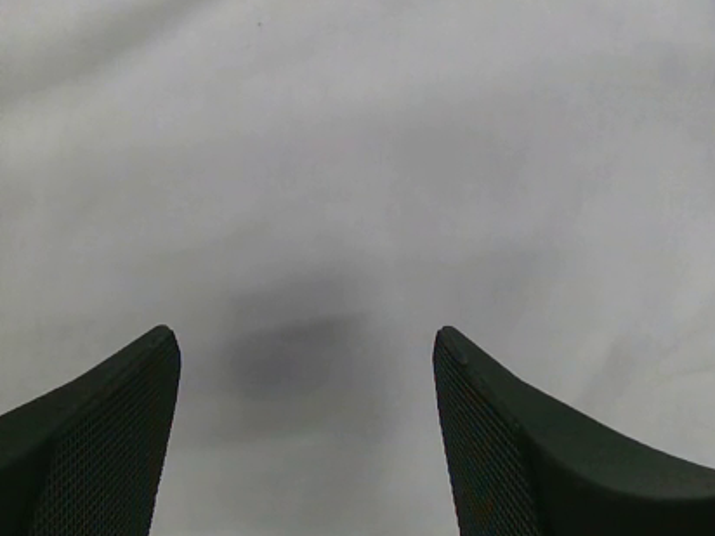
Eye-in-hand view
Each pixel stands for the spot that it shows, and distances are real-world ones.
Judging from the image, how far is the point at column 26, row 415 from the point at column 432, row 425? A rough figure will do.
roughly 118 mm
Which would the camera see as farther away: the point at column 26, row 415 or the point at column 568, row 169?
the point at column 568, row 169
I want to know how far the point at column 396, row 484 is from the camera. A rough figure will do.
roughly 189 mm
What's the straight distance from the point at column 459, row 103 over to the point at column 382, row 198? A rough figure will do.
roughly 32 mm
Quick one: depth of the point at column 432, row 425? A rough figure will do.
roughly 188 mm
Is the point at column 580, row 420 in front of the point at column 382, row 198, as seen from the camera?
yep
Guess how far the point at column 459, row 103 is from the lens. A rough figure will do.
roughly 179 mm
